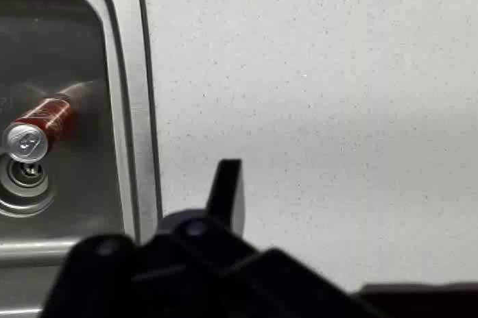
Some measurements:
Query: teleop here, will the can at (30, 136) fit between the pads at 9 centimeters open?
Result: yes
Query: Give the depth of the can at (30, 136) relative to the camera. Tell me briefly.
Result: The camera is separated from the can at (30, 136) by 24.3 inches.
